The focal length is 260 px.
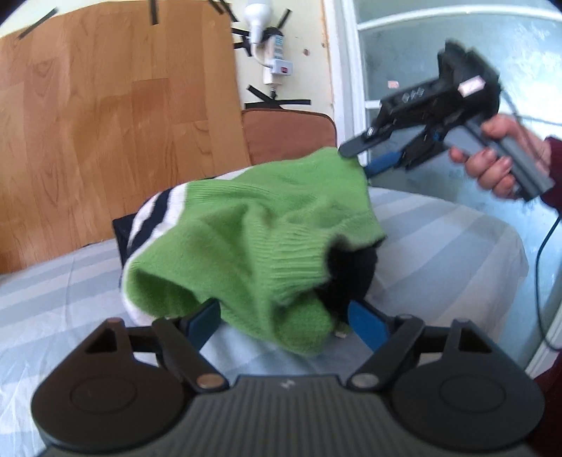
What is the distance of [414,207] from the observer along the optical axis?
0.476 meters

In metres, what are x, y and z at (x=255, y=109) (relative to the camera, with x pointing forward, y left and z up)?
(0.618, 0.083, 0.340)

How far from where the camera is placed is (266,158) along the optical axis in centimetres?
66.4

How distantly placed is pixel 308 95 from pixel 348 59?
211 mm

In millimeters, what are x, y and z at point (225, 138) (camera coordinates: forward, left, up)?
(594, 151, 249)

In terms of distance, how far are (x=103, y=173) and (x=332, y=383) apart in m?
0.596

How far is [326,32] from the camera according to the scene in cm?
68.7

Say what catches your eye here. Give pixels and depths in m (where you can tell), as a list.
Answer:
- striped blue worktop (439, 246): 0.324 m
- bunched green sweater (246, 239)

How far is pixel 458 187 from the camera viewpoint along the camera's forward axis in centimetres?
58.2

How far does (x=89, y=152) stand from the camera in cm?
41.5

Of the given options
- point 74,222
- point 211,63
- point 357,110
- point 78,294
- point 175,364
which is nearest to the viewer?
point 175,364

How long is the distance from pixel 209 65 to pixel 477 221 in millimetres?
685

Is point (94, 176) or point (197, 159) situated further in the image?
point (197, 159)

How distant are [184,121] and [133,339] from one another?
1.889ft

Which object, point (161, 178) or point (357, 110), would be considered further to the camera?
point (357, 110)

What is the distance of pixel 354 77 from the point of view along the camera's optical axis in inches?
28.15

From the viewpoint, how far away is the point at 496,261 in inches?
10.66

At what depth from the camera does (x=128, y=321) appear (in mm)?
206
